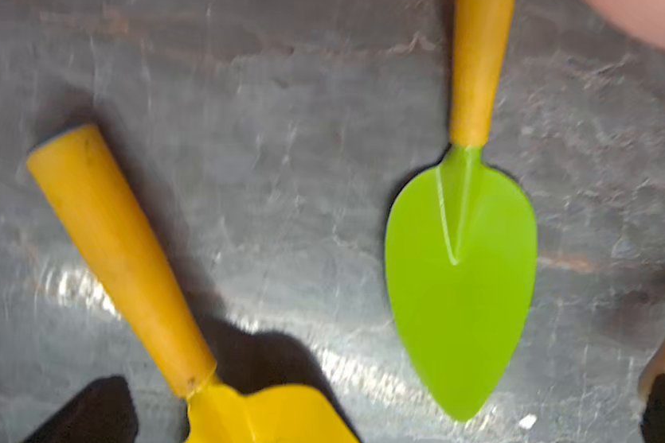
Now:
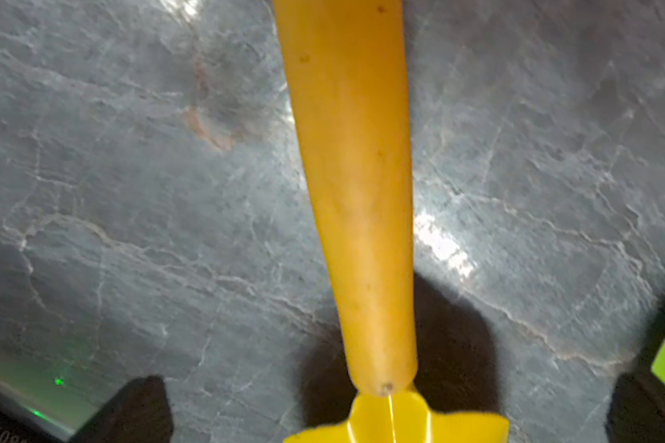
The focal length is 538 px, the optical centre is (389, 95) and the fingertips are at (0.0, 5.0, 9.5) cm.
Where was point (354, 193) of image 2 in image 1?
[113, 261]
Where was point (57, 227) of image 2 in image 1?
out of view
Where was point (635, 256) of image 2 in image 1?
[348, 240]
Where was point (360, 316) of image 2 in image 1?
[152, 340]
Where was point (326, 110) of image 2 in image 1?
[81, 224]
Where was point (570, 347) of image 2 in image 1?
[351, 325]
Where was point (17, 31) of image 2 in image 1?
out of view
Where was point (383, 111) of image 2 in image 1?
[113, 210]
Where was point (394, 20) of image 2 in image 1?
[106, 165]
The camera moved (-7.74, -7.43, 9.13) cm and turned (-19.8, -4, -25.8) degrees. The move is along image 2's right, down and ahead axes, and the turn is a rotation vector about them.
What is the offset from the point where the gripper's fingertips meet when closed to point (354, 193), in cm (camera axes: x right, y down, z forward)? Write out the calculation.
In image 1: (113, 261)
Lens distortion: small
With the camera's turn undone = (113, 261) rotated by (19.8, 4, 25.8) degrees = (158, -48)
Disparity in y = -48 - 193 = -241 px
Pixels from centre = -48 - 95 = -143 px
Depth = (focal length * move down - pixels from centre * move ahead) / disparity = (538 * (-7.43) - (-143) * 9.13) / (-241) = (-3997.34 - (-1305.59)) / (-241) = -2691.75 / (-241) = 11.2 cm
Right of the camera = (x - centre x) * depth / focal length = (354 - 389) * 11.2 / 538 = -0.7 cm
Down from the camera = (y - centre y) * depth / focal length = (193 - 95) * 11.2 / 538 = 2.0 cm
Offset = (right, down, depth) - fingertips = (-0.7, 2.0, 11.2) - (0.0, 5.0, 9.5) = (-0.7, -3.0, 1.7) cm
Between the fingers? no
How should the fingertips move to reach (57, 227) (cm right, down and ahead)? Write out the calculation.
In image 1: out of view, so can't triangulate
Depth by eye ~ 14.4 cm
Right of the camera ~ -8.9 cm
Down from the camera ~ 3.3 cm
Offset = (right, down, depth) - fingertips = (-8.9, 3.3, 14.4) - (0.0, 5.0, 9.5) = (-8.9, -1.7, 4.9) cm
Between the fingers? no
